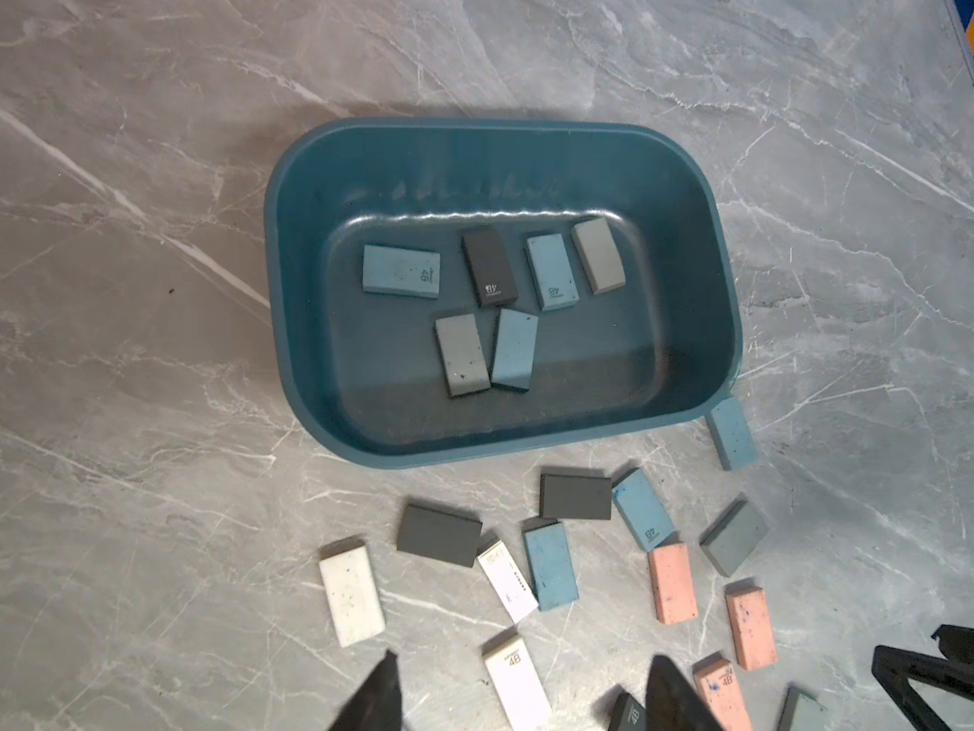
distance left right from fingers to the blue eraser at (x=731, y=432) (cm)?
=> 14.1 centimetres right.
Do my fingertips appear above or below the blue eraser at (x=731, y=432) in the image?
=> The fingertips appear below the blue eraser at (x=731, y=432) in the image.
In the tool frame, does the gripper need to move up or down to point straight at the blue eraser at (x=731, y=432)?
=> The gripper should go down.
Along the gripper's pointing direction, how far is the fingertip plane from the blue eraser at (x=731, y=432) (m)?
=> Still 0.224 metres.
